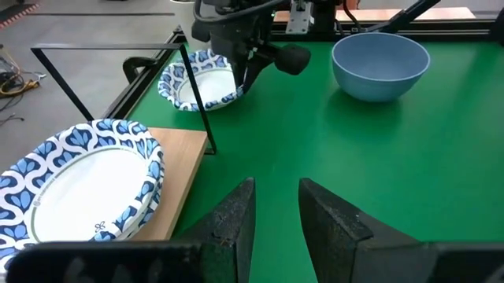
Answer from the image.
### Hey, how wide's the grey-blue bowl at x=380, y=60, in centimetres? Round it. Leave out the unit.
14

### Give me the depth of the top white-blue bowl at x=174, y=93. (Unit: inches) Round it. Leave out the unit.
19

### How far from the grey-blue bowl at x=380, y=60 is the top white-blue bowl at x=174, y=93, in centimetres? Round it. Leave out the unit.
39

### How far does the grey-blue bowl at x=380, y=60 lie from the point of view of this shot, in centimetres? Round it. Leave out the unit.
47

